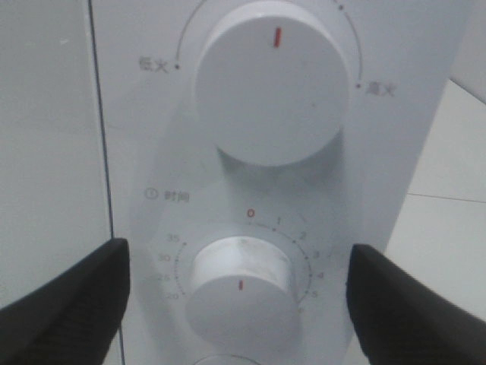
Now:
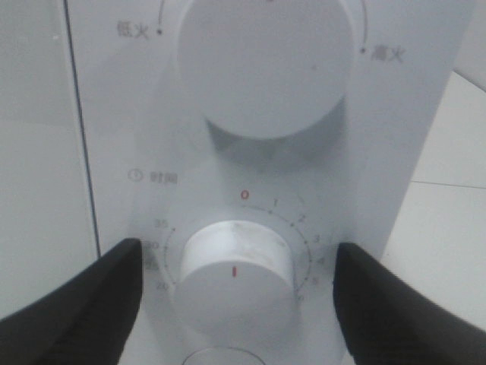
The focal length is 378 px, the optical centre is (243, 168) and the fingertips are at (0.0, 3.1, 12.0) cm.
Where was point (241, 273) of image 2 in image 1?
[246, 287]
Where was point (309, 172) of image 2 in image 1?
[310, 194]
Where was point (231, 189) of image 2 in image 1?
[239, 208]
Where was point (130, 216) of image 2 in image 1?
[145, 230]
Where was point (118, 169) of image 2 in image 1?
[136, 188]
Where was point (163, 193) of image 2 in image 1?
[176, 210]
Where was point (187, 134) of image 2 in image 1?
[199, 158]
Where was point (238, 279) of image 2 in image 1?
[244, 292]
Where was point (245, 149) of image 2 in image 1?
[252, 173]
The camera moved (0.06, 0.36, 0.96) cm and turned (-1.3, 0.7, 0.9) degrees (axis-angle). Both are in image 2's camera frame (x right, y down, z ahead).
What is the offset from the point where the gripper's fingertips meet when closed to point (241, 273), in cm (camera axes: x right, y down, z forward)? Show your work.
Same point in image 1: (246, 287)
Lens distortion: small
Corrected for the turn = (246, 287) rotated by (1.3, -0.7, -0.9) degrees = (243, 278)
Shift in y = 278 - 273 = 5 px, too small to triangulate
Estimated depth ~ 10.5 cm
Right of the camera = (x - centre x) * depth / focal length = (241 - 243) * 10.5 / 378 = -0.1 cm
Down from the camera = (y - centre y) * depth / focal length = (273 - 168) * 10.5 / 378 = 2.9 cm
Offset = (right, down, depth) - fingertips = (-0.1, 2.9, 10.5) - (0.0, 3.1, 12.0) = (-0.1, -0.2, -1.5) cm
Between the fingers? yes
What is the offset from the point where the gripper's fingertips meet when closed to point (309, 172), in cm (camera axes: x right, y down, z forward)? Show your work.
Same point in image 1: (310, 194)
Lens distortion: small
Corrected for the turn = (310, 194) rotated by (1.3, -0.7, -0.9) degrees = (305, 184)
Shift in y = 184 - 172 = 12 px
Pixels from centre = 184 - 168 = 16 px
Depth = (focal length * move down - pixels from centre * move ahead) / shift = (378 * 0.36 - 16 * 0.96) / 12 = (136.08 - 15.36) / 12 = 120.72 / 12 = 10.1 cm
Right of the camera = (x - centre x) * depth / focal length = (309 - 243) * 10.1 / 378 = 1.8 cm
Down from the camera = (y - centre y) * depth / focal length = (172 - 168) * 10.1 / 378 = 0.1 cm
Offset = (right, down, depth) - fingertips = (1.8, 0.1, 10.1) - (0.0, 3.1, 12.0) = (1.8, -3.0, -1.9) cm
Between the fingers? no
